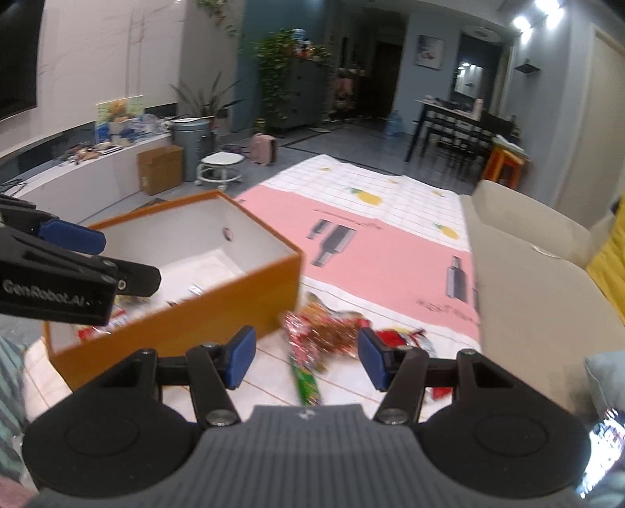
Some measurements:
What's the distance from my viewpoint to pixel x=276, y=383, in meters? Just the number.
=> 0.319
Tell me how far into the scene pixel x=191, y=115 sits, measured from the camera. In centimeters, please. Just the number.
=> 194.3
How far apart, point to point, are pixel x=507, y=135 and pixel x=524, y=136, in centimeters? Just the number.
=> 20.9
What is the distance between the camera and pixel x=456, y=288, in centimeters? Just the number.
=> 50.7
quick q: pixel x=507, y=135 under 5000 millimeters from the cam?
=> Yep
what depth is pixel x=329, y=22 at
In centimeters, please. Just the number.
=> 328.6
